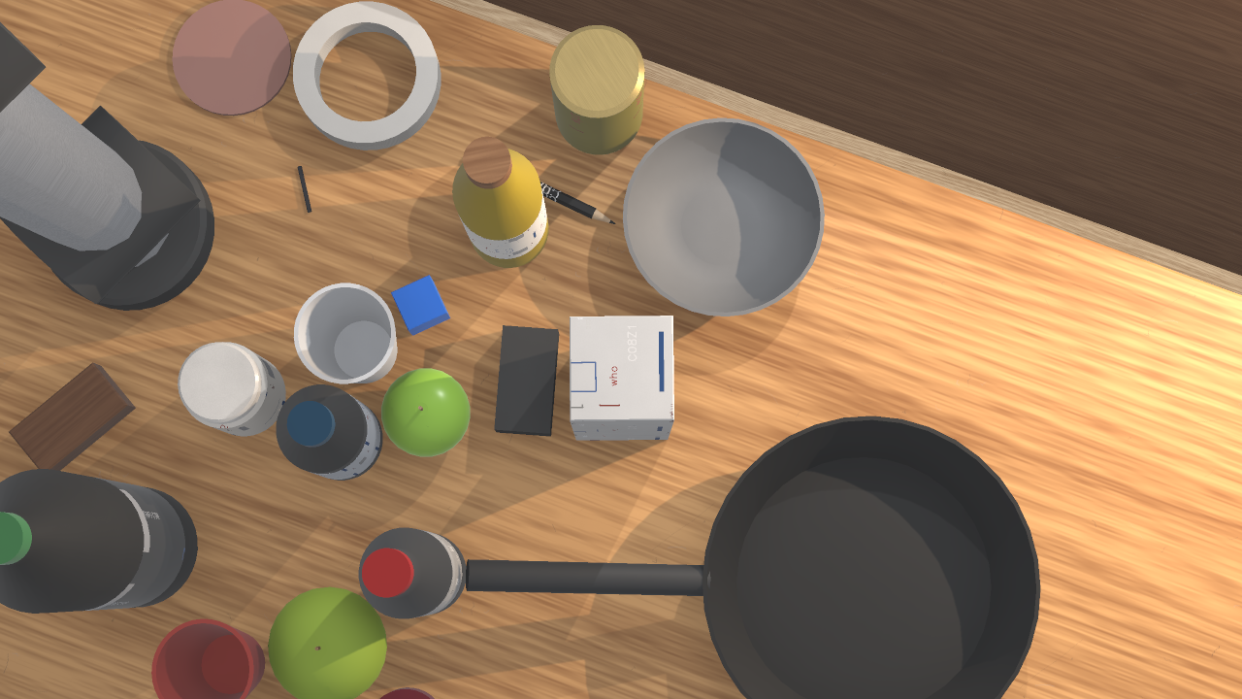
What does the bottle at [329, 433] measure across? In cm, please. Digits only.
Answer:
6
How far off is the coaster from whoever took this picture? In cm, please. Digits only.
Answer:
141
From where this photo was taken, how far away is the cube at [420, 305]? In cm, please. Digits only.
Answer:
136
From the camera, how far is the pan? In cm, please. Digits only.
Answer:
136
